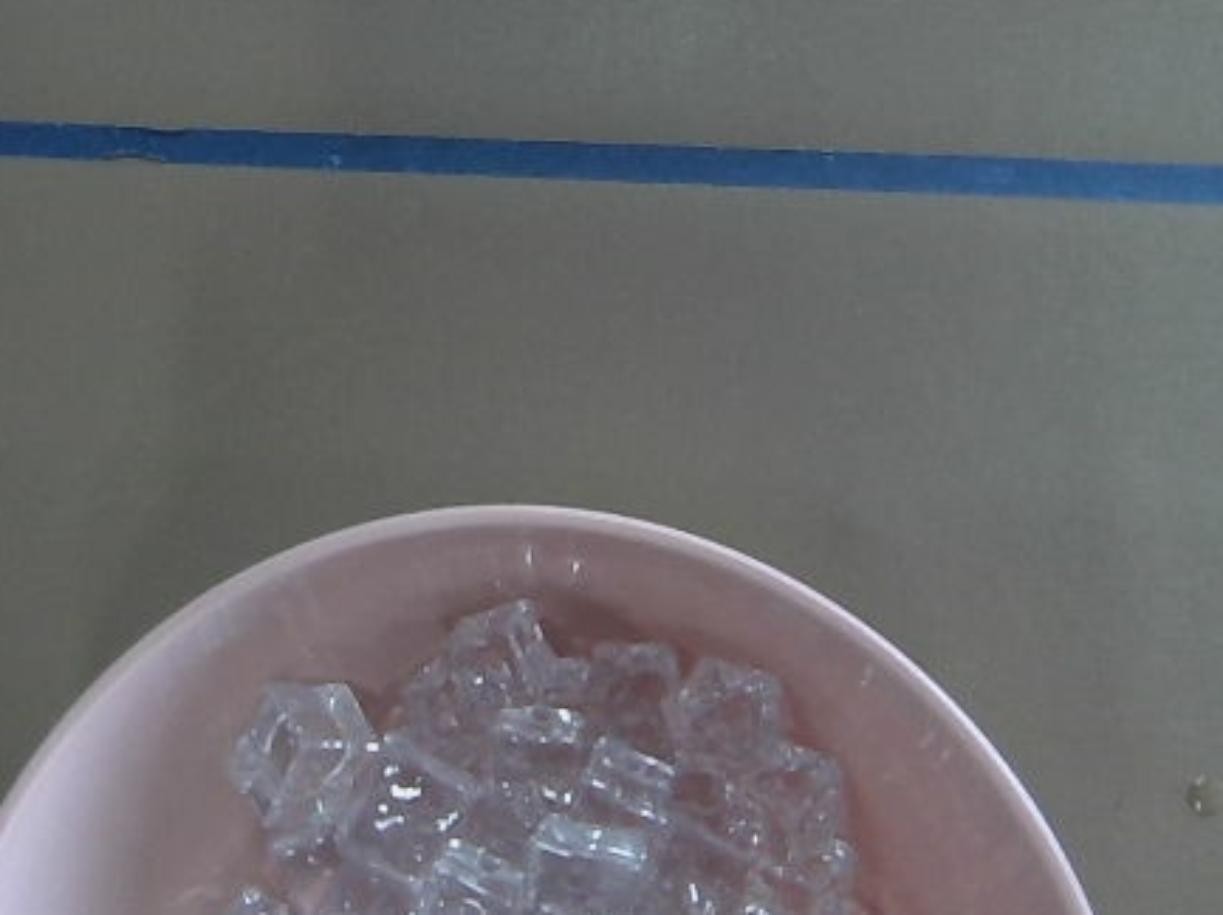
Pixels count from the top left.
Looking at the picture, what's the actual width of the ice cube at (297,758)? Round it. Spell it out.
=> Three centimetres.
